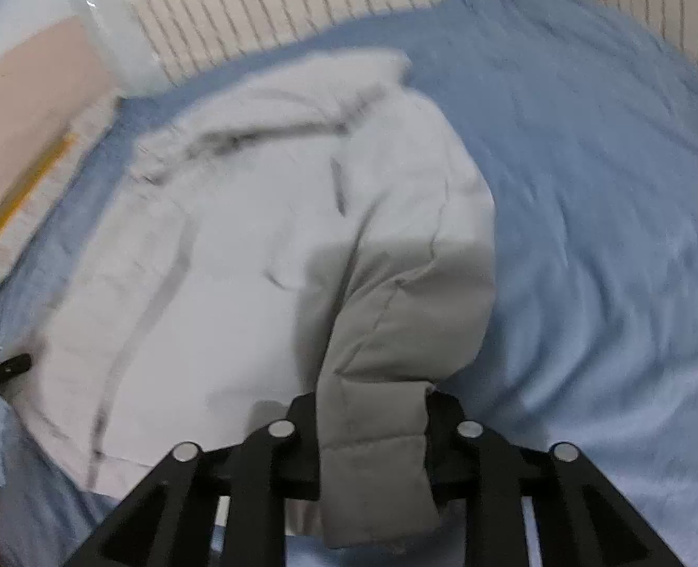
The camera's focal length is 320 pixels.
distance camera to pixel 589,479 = 0.049m
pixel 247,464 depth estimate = 0.066m
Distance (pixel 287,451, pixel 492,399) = 0.128m
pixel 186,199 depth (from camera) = 0.329m
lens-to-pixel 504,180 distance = 0.249m
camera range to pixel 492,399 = 0.158m
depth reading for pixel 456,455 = 0.071m
